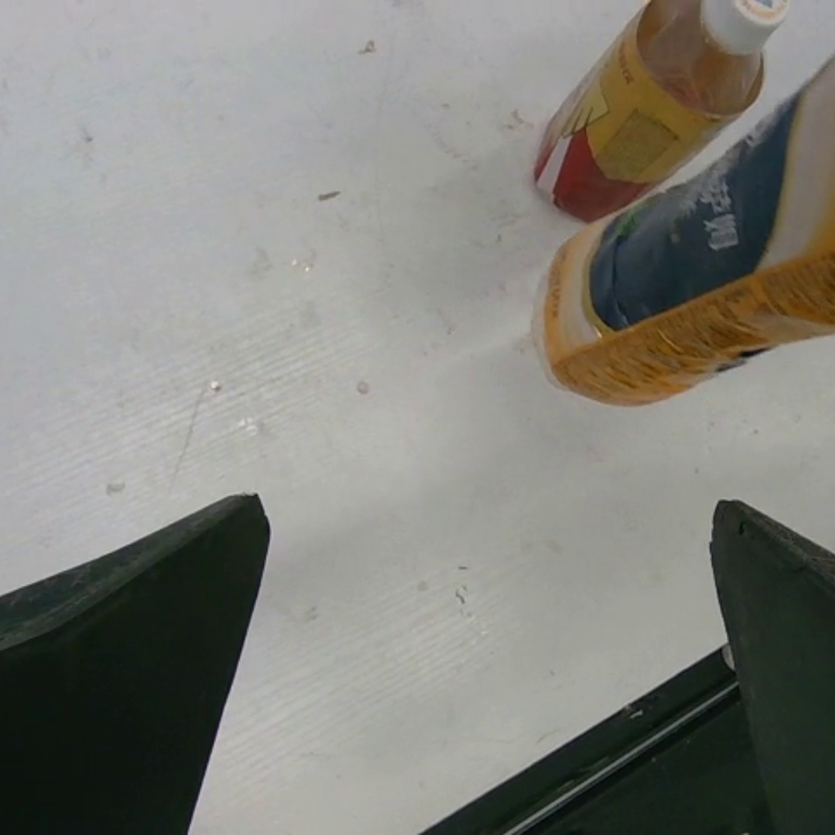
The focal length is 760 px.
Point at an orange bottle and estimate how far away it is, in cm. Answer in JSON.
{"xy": [672, 82], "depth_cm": 32.6}
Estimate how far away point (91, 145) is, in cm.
39.0
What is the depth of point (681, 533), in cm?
47.2
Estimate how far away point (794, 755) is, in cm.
10.6
